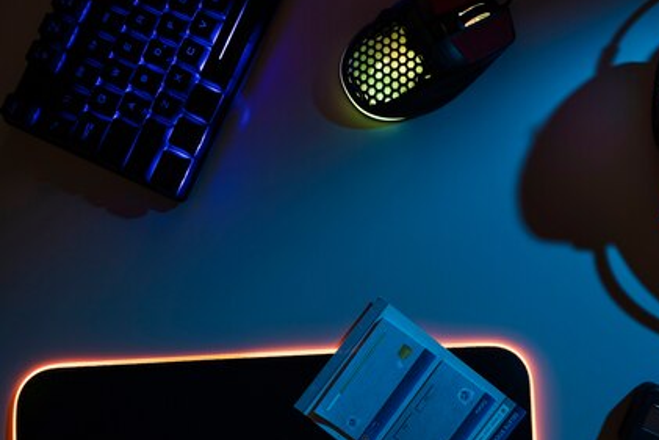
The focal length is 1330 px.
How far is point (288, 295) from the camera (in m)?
0.92
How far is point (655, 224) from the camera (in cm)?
91.5
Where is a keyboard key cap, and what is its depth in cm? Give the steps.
Pixel: (146, 149)
Edges: (133, 177), (158, 122)
Apparent size = sqrt((158 - 133)^2 + (177 - 122)^2) = 60 px
True size: about 4.0 cm
Depth = focal length * true size / apparent size = 1330 * 4.0 / 60 = 88.7 cm
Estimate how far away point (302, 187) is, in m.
0.92
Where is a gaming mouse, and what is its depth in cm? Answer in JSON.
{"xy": [426, 47], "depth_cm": 86.4}
